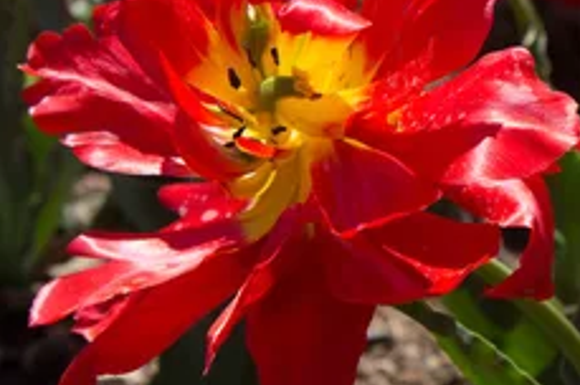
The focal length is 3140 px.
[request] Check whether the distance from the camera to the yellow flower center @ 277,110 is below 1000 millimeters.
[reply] Yes.
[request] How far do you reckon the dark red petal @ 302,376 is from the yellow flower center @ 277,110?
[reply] 50 millimeters.
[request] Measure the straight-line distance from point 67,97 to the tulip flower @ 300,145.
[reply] 45 millimeters.
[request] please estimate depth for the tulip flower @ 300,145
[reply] 600 millimeters.
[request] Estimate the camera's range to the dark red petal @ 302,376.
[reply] 594 millimeters.
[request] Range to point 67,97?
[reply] 594 millimeters.
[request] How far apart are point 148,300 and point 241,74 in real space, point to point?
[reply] 49 millimeters.
